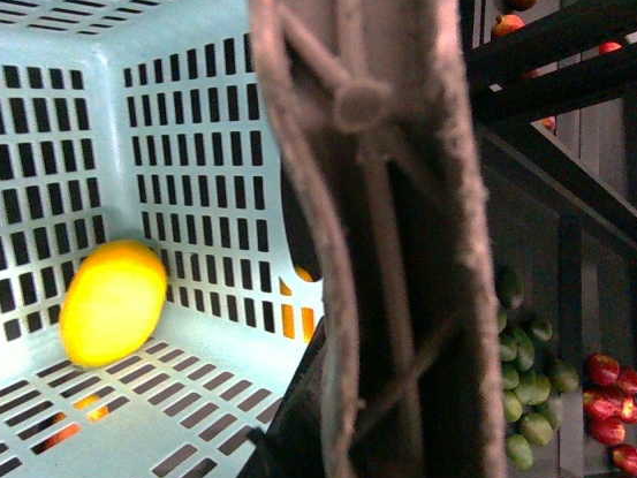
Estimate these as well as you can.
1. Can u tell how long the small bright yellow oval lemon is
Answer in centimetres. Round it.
Roughly 9 cm.
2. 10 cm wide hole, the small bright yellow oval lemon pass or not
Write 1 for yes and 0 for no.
1
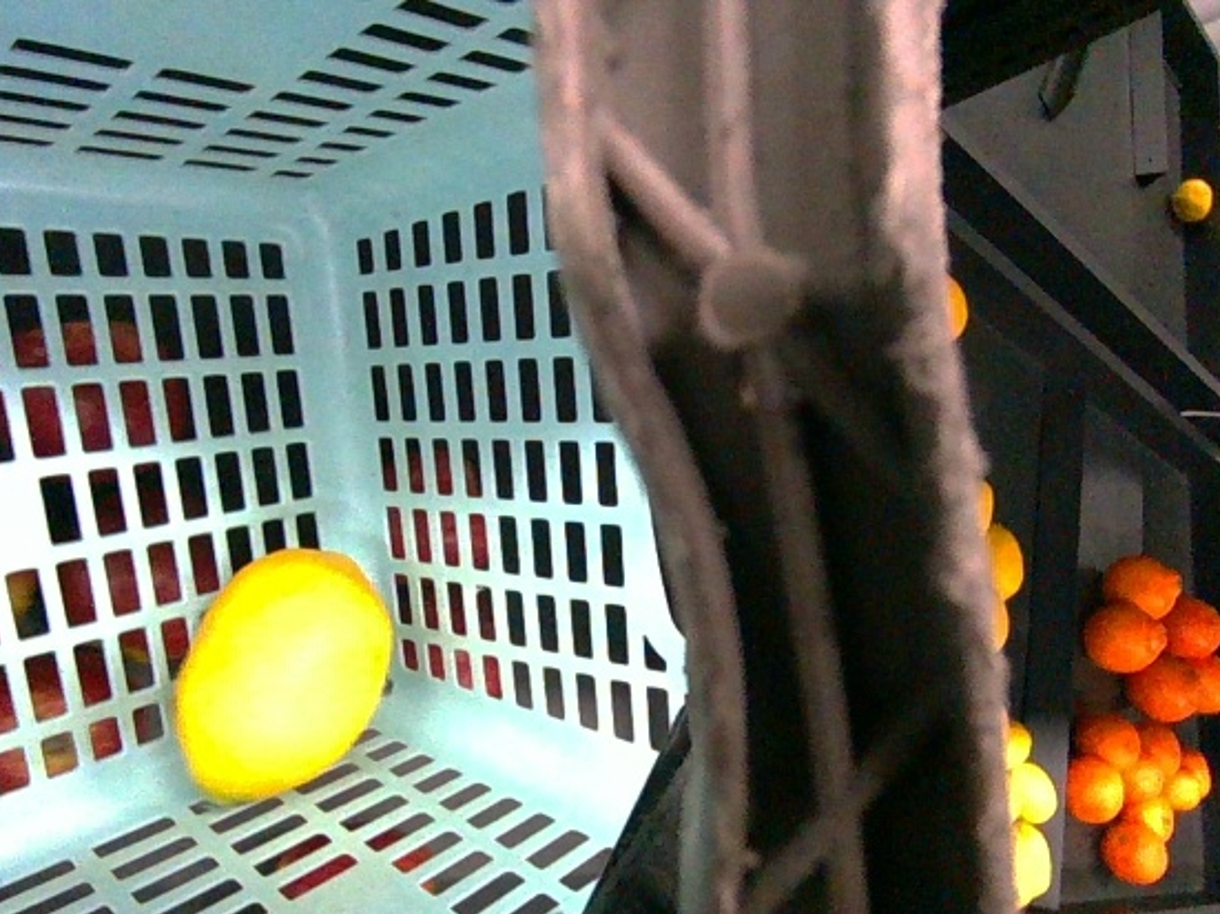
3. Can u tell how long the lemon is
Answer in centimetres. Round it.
Roughly 9 cm.
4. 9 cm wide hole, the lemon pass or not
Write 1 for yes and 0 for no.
1
